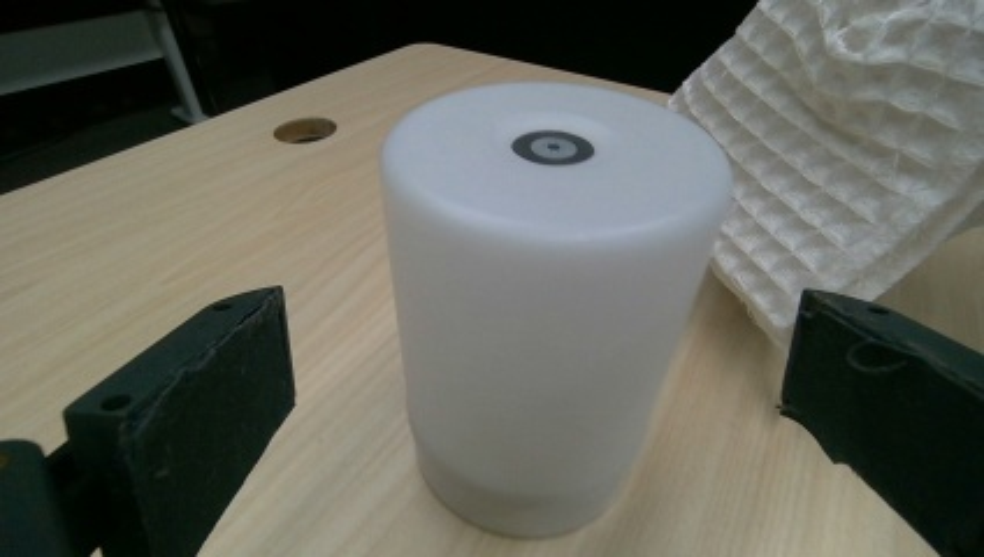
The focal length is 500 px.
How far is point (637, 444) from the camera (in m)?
0.161
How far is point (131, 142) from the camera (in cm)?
177.2
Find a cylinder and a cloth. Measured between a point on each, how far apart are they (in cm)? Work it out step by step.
Cylinder: pixel (546, 302), depth ≈ 10.3 cm
Cloth: pixel (848, 149), depth ≈ 16.9 cm
Offset in the image plane ≈ 12.0 cm
Depth offset = 16.9 − 10.3 = 6.6 cm
Total distance = √(offset in the image plane² + depth offset²) = √(12.0² + 6.6²) = 13.7 cm
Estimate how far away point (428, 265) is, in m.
0.109
